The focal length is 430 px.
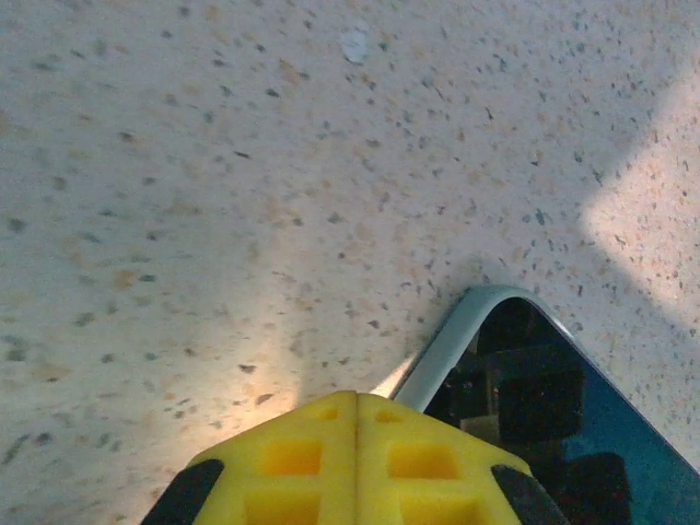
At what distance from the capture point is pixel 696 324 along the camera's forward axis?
16.8cm

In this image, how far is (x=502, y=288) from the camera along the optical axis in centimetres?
11.3

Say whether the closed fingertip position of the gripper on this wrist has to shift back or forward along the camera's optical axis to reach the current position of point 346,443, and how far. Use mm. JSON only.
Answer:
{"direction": "back", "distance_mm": 25}

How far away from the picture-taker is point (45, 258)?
72 millimetres

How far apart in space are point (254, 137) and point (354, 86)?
2.8 cm

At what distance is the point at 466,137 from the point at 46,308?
0.334 feet

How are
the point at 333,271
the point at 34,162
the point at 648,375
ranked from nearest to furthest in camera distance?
the point at 34,162
the point at 333,271
the point at 648,375

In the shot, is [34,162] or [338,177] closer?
[34,162]

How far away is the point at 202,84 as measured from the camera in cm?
8.3

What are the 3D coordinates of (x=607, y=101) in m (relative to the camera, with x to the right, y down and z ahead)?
(0.086, -0.054, 0.141)

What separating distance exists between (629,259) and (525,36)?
0.274ft

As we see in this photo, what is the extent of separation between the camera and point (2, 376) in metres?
0.070

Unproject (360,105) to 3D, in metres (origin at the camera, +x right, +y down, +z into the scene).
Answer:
(0.002, -0.037, 0.099)

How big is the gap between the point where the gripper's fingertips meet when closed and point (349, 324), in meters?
0.021

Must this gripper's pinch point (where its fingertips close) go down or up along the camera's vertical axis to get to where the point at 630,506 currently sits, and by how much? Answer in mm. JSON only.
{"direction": "down", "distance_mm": 45}

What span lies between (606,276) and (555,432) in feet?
0.184

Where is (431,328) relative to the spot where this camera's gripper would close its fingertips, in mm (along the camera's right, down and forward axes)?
(20, -17, 16)

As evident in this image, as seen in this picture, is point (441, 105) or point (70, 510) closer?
point (70, 510)

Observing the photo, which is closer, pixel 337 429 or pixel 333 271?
pixel 337 429

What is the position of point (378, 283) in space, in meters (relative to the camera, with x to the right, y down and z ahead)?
(0.007, 0.005, 0.102)

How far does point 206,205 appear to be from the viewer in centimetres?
8.4

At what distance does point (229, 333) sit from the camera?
86mm

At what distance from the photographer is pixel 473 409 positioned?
107 mm

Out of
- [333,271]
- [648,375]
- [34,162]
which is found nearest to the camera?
[34,162]

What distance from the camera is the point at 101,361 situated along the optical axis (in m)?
0.076

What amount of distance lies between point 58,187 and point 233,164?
0.031 m
